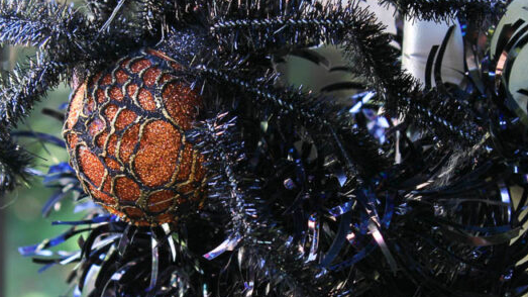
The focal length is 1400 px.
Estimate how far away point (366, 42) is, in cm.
63.1
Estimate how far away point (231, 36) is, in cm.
64.3
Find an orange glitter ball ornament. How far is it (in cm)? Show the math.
Location: (135, 140)
Edge pixels: (119, 62), (155, 223)
Apparent size = √((155 - 119)² + (223 - 62)²) = 165 px
True size ≈ 7.7 cm
Distance from the camera = focal length × true size / apparent size = 1400 × 7.7 / 165 = 65.3 cm
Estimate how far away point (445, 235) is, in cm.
64.0
